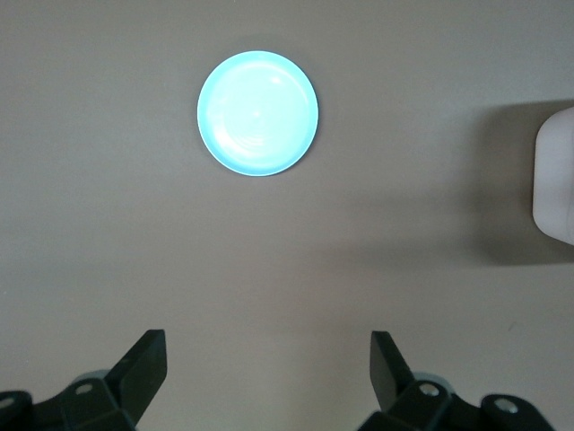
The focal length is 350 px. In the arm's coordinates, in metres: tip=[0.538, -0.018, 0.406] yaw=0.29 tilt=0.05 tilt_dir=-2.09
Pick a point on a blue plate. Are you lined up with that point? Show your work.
Blue plate: at (257, 109)
Spot straight below the gripper: (292, 227)
Error right in the image ≈ -0.050 m
Error up in the image ≈ 0.187 m
Image right, in the arm's axes = (cos(yaw), sin(yaw)) = (cos(0.29), sin(0.29)) = (0.958, 0.286)
Image up, in the arm's axes = (-sin(yaw), cos(yaw)) = (-0.286, 0.958)
Move = error right × image right + error up × image up = -0.050 × (0.958, 0.286) + 0.187 × (-0.286, 0.958) = (-0.101, 0.165) m
Target = tip + move = (0.538, -0.018) + (-0.101, 0.165) = (0.437, 0.147) m
Distance to move = √((-0.101)² + 0.165²) = 0.193 m
Lined up (within 0.02 m)? 0.193 ≥ 0.02, so no
